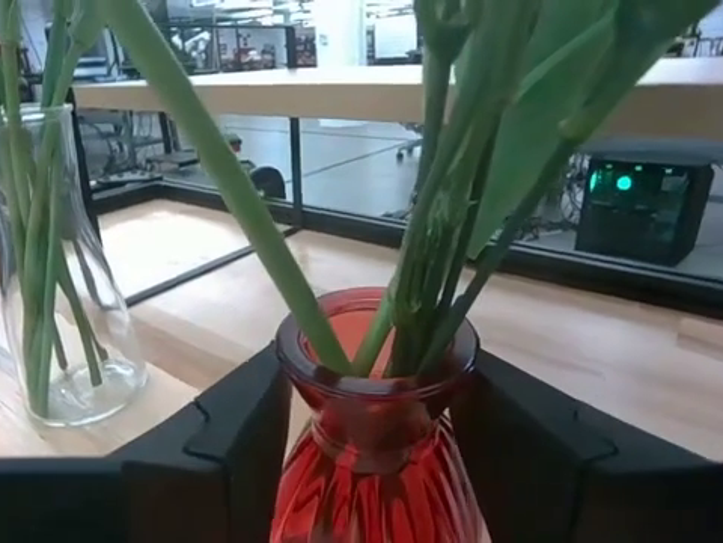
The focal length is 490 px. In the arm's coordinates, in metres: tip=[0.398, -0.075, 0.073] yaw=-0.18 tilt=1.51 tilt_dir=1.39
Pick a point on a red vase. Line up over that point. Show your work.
Red vase: at (377, 430)
Where the gripper would land: (369, 356)
Gap right in the picture: about -0.001 m
Gap up in the picture: about -0.027 m
Picture right, in the arm's axes = (cos(yaw), sin(yaw)) = (cos(-0.18), sin(-0.18)) = (0.984, -0.179)
Picture up, in the arm's axes = (-sin(yaw), cos(yaw)) = (0.179, 0.984)
Move = gap right * picture right + gap up * picture up = -0.001 * (0.984, -0.179) + (-0.027) * (0.179, 0.984) = (-0.006, -0.026) m
Target = tip + move = (0.398, -0.075) + (-0.006, -0.026) = (0.392, -0.101) m
Distance to move = sqrt((-0.006)^2 + (-0.026)^2) = 0.027 m
Lined up before the move (within 0.02 m)? 0.027 >= 0.02, so no
